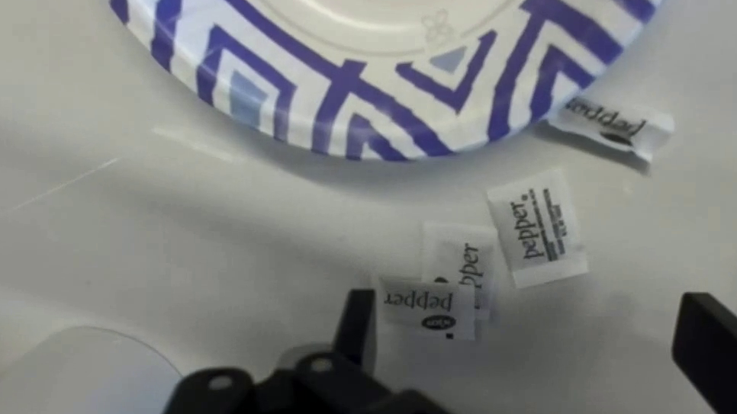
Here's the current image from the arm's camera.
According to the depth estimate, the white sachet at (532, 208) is 0.185 meters from the camera.
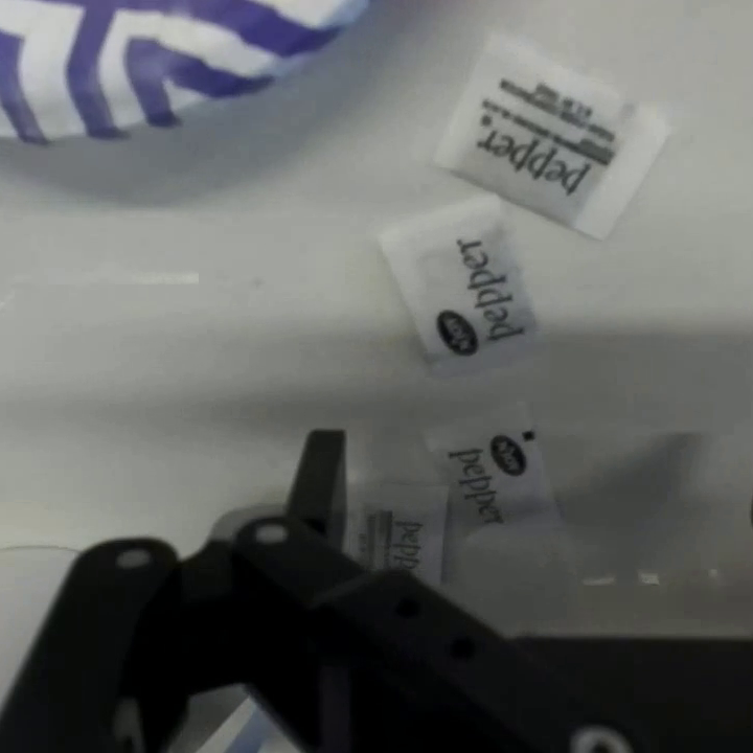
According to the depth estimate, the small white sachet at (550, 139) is 0.146 meters from the camera.
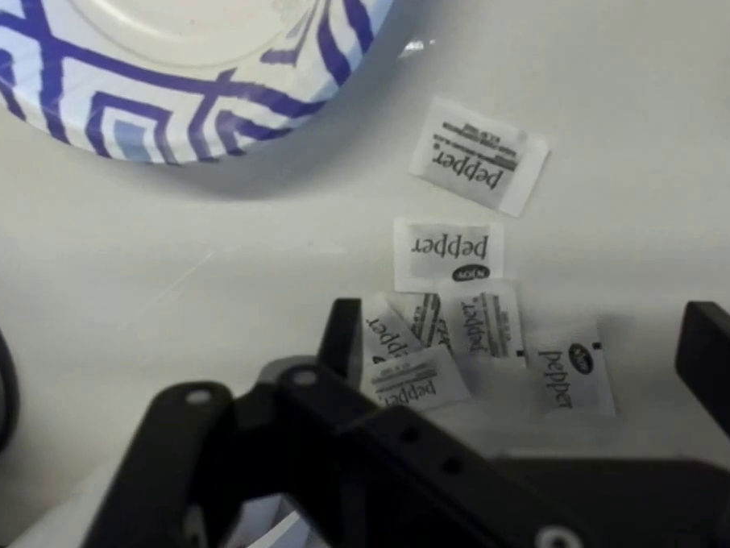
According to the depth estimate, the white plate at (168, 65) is 0.183 meters from the camera.
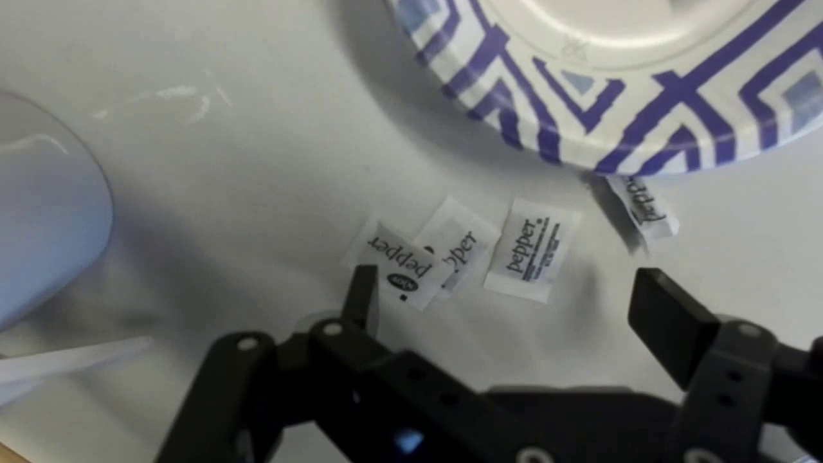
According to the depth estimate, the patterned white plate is 0.139 meters from the camera.
